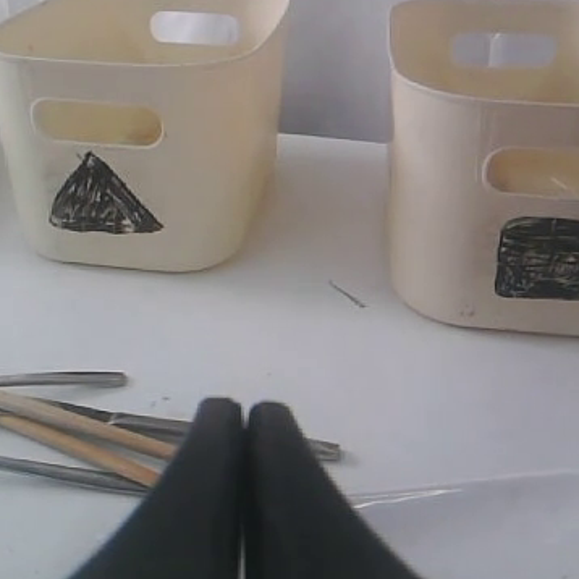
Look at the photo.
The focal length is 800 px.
<question>how far up or down should you move the gripper, in its own frame, to line up on the plate located at 537,566 (cm)? Digits only. Positive means down.</question>
<answer>16.3</answer>
<question>Check: the plate located at 537,566 lies to the left of the end effector? Write 1 for yes and 0 for no.</question>
<answer>0</answer>
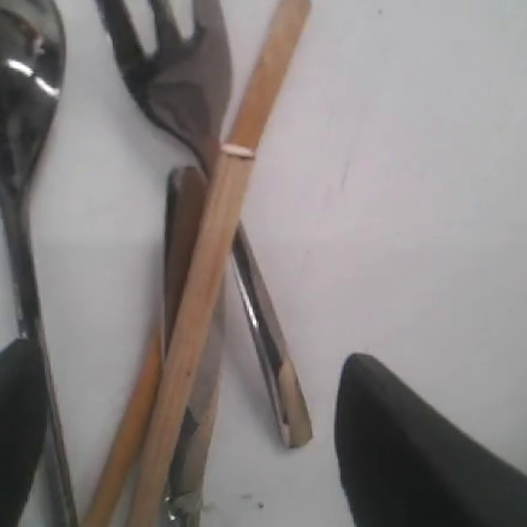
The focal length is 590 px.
<question>how far up or down should you move the gripper, in its own frame, to line up on the wooden chopsticks located at 213,266 (cm)? Digits only. Positive means down.</question>
<answer>-2.2</answer>
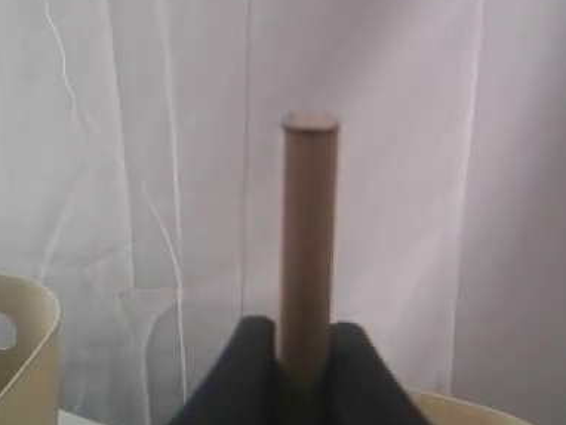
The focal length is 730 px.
<question>how far up or down should you move the gripper, in its own frame, to line up on the chopstick located at 310,221 (cm)? Digits only. Positive means down.</question>
<answer>-3.3</answer>
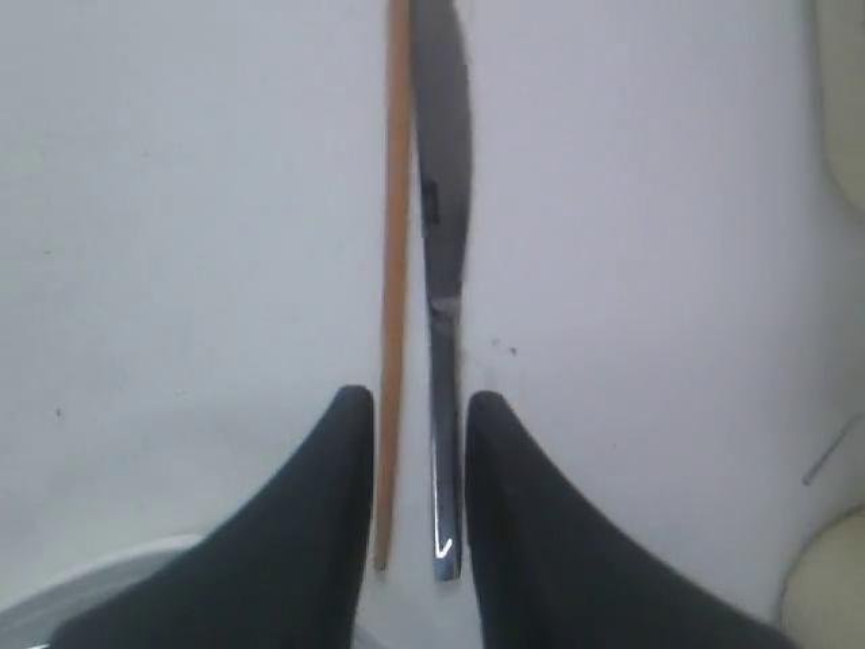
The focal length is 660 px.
<question>how far up or down should you move the gripper, in its own frame, to line up on the knife located at 439,176 (cm)? Digits only. Count down as positive.</question>
<answer>-3.4</answer>
